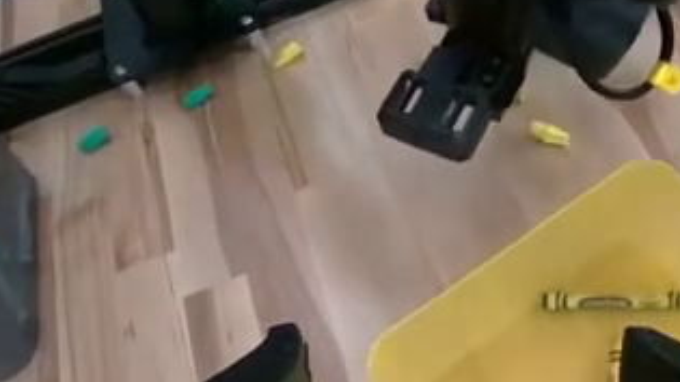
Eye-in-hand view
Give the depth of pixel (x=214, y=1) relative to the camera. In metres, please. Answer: 0.57
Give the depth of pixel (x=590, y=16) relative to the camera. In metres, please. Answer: 0.34
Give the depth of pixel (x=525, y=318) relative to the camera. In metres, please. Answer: 0.39
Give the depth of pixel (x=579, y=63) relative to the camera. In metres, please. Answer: 0.35
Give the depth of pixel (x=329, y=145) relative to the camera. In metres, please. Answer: 0.50
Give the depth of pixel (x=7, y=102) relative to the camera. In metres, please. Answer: 0.58
